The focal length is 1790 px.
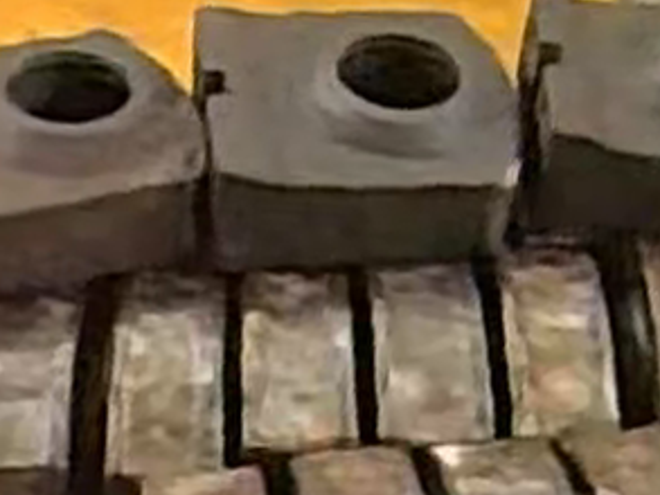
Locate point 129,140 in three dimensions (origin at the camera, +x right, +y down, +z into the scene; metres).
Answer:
(-0.114, -0.061, 1.029)

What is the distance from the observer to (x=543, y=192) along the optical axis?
106.7 cm

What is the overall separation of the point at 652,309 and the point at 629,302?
1.5cm

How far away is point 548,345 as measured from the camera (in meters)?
1.030

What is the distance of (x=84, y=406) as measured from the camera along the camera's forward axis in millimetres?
1003

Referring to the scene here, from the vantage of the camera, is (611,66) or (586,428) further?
(611,66)

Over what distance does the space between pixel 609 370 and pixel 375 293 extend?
143 millimetres

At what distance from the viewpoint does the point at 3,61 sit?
42.30 inches

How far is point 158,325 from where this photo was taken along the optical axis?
1.020 m

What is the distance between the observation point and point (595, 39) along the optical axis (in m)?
1.130

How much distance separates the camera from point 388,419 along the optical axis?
0.985 m

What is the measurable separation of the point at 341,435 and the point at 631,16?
34.8 centimetres

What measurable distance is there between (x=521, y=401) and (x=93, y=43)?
1.120 ft

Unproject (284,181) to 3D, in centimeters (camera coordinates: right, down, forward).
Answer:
(-2.6, -3.8, 103.3)

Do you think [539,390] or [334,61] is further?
[334,61]

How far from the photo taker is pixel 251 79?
3.610ft

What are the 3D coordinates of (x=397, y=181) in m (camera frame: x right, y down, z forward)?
(0.039, -0.039, 1.040)

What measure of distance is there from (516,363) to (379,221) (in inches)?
4.66

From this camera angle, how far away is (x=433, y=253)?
1091 mm

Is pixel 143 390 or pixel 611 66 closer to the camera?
pixel 143 390

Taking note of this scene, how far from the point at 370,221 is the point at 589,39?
198mm
